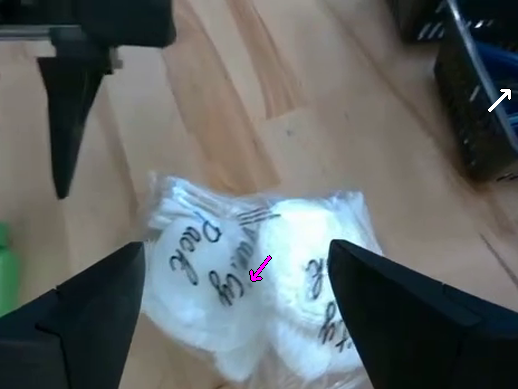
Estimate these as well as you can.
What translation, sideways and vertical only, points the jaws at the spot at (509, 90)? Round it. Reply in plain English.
The horizontal and vertical correction to target the spot at (509, 90) is 17 cm right and 4 cm up.
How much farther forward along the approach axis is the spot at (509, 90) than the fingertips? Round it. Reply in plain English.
The remaining forward travel before the fingers are even with the spot at (509, 90) is 13 cm.
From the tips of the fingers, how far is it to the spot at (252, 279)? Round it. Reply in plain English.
The Euclidean distance from the gripper fingertips to the spot at (252, 279) is 6 cm.
